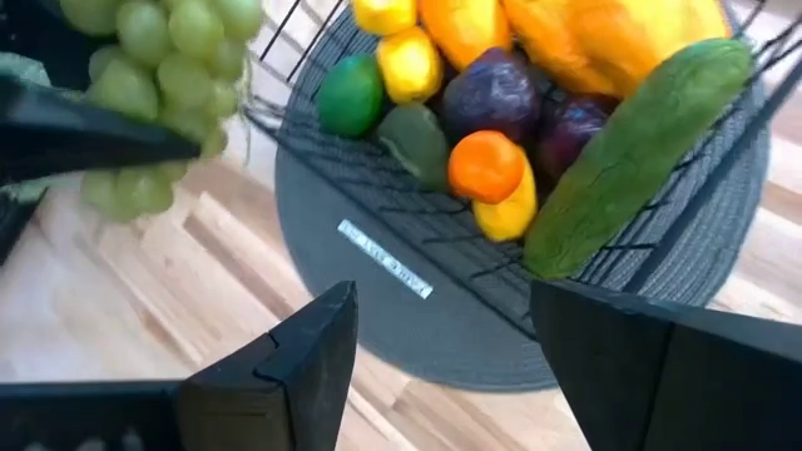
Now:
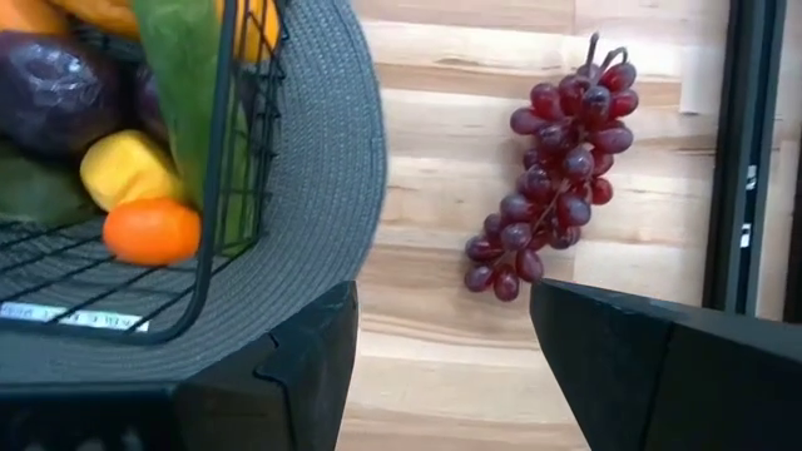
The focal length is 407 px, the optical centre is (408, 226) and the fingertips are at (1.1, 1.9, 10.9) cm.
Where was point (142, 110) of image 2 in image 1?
[546, 140]
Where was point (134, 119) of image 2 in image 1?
[532, 145]
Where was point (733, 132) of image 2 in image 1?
out of view
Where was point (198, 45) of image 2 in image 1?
[692, 125]
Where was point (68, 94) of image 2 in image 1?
[507, 106]
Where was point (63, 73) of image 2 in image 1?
[515, 90]
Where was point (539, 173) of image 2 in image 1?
out of view
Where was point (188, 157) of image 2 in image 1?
[580, 202]
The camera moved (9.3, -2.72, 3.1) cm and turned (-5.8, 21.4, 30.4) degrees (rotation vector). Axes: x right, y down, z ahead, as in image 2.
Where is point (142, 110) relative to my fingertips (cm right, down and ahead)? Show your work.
Match in image 1: (546, 140)
Lens distortion: small
Corrected for the turn = (546, 140) rotated by (5.8, -21.4, -30.4) degrees = (325, 82)
Parallax in x = 325 - 142 = 183 px
Pixels from centre = 325 - 408 = -83 px
Depth = (focal length · move right - pixels from centre · move ahead) / parallax = (407 · 9.3 - (-83) · 3.1) / 183 = (3785.1 - (-257.3)) / 183 = 4042.4 / 183 = 22.1 cm
Right of the camera ≈ -14.7 cm
Down from the camera ≈ -6.4 cm
From the fingertips = (right, down, depth) - fingertips = (-14.7, -6.4, 22.1) - (1.1, 1.9, 10.9) = (-15.8, -8.3, 11.2) cm
Would the fingertips close on that exact spot? no
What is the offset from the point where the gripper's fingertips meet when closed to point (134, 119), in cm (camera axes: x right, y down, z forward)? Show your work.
Match in image 1: (532, 145)
Lens distortion: small
Corrected for the turn = (532, 145) rotated by (5.8, -21.4, -30.4) degrees = (315, 92)
Parallax in x = 315 - 134 = 181 px
Pixels from centre = 315 - 408 = -93 px
Depth = (focal length · move right - pixels from centre · move ahead) / parallax = (407 · 9.3 - (-93) · 3.1) / 181 = (3785.1 - (-288.3)) / 181 = 4073.4 / 181 = 22.5 cm
Right of the camera ≈ -15.4 cm
Down from the camera ≈ -6.0 cm
From the fingertips = (right, down, depth) - fingertips = (-15.4, -6.0, 22.5) - (1.1, 1.9, 10.9) = (-16.5, -7.9, 11.6) cm
Would the fingertips close on that exact spot? no
